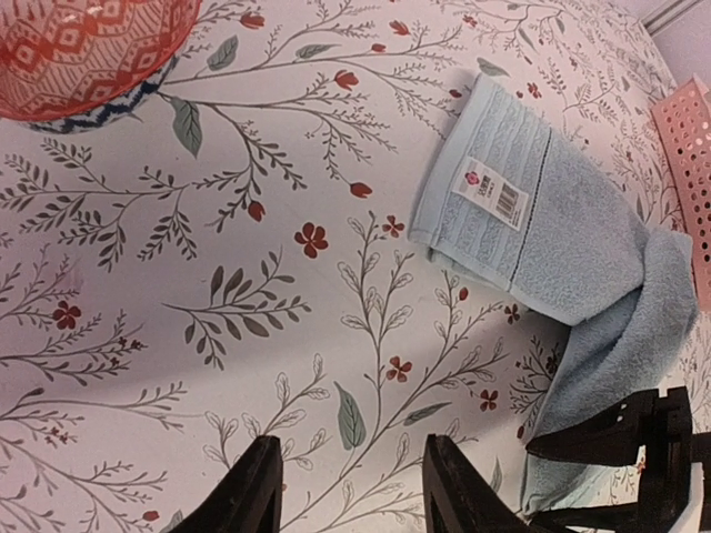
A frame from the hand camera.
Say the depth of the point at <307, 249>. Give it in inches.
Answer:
7.3 inches
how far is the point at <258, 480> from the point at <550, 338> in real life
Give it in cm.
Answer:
21.5 centimeters
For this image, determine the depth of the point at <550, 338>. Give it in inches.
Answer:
8.8 inches
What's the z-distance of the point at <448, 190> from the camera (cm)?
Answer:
21.0 centimeters
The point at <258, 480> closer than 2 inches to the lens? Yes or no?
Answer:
no
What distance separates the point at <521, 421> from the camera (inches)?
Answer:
8.1 inches
